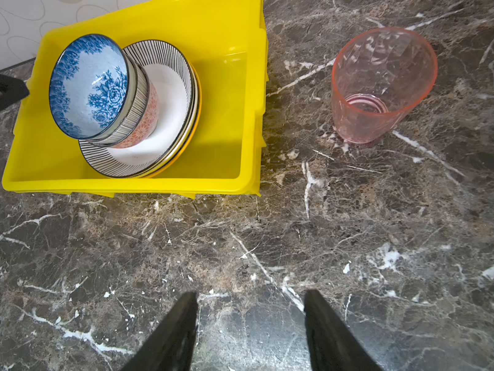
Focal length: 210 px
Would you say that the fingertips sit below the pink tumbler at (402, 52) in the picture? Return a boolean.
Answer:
True.
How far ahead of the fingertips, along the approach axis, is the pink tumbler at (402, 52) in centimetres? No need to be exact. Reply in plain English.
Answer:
Counting only the direction the gripper points, the pink tumbler at (402, 52) is ahead of the jaw tips by 17 centimeters.
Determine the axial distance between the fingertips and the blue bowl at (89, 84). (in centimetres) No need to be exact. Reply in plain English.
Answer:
The forward distance from the fingertips along the gripper's axis to the blue bowl at (89, 84) is 25 centimeters.
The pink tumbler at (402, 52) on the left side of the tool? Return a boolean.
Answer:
false
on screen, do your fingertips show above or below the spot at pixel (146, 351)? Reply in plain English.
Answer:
The fingertips appear above the spot at pixel (146, 351) in the photo.
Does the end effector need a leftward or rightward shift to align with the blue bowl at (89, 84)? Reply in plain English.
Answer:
Relative to the end effector, the blue bowl at (89, 84) falls on the left.
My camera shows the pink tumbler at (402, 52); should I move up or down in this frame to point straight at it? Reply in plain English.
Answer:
To be aimed dead at the pink tumbler at (402, 52), I should move in my camera view up.
